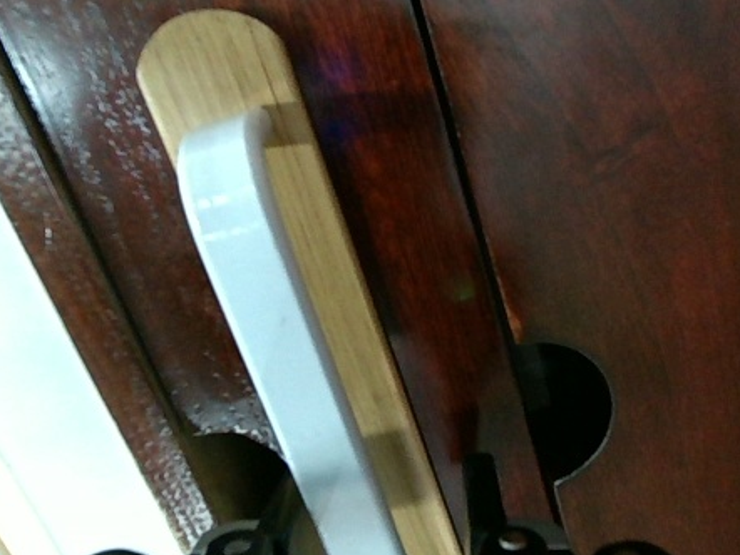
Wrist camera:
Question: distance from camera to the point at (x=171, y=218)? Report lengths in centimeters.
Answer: I'd estimate 14.7 centimeters.

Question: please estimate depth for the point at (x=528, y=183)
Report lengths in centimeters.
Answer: About 14.3 centimeters from the camera.

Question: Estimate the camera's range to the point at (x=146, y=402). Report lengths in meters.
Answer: 0.163 meters, roughly.

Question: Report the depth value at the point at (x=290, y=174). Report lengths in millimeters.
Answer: Roughly 138 millimeters from the viewpoint.

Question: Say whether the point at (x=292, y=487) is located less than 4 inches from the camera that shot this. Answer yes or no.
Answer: No

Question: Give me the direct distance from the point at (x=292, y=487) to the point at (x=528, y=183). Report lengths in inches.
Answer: I get 3.3 inches.

